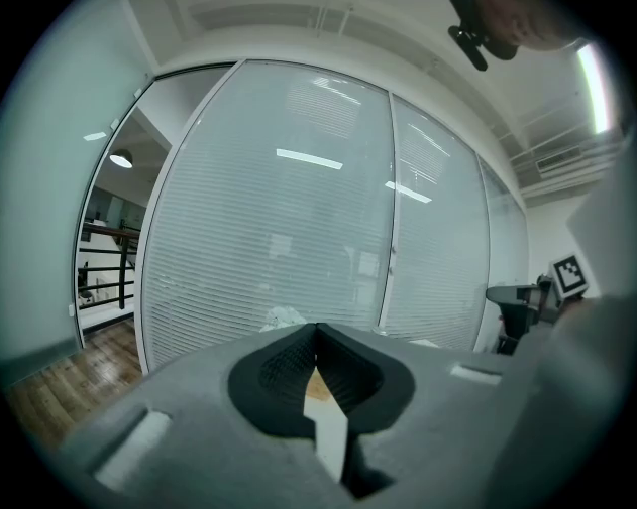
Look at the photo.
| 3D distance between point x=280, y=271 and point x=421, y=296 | 70.4 centimeters |
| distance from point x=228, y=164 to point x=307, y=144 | 36.0 centimeters |
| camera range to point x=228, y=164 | 53.0 centimeters |
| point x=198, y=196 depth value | 50.3 centimeters |
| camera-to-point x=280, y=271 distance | 56.8 centimeters |
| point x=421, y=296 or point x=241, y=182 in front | point x=241, y=182 |
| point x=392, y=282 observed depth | 64.0 centimeters |
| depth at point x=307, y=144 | 60.0 centimeters |
